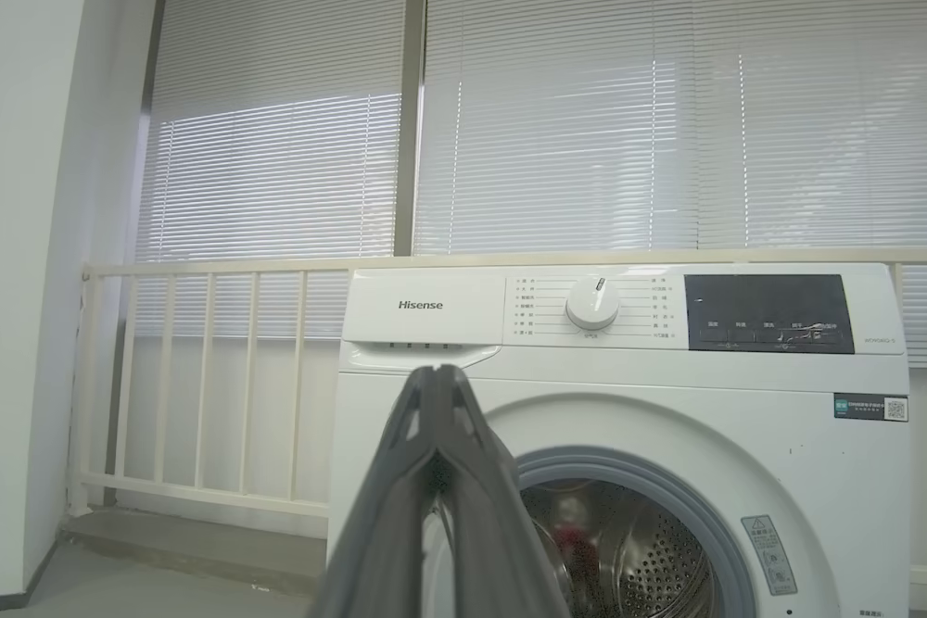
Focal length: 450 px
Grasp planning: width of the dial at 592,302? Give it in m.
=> 0.054
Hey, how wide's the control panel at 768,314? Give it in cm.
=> 8.1
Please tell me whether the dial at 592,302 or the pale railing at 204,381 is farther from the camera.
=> pale railing
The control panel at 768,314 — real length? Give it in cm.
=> 15.1
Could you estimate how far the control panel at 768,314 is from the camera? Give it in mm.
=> 450
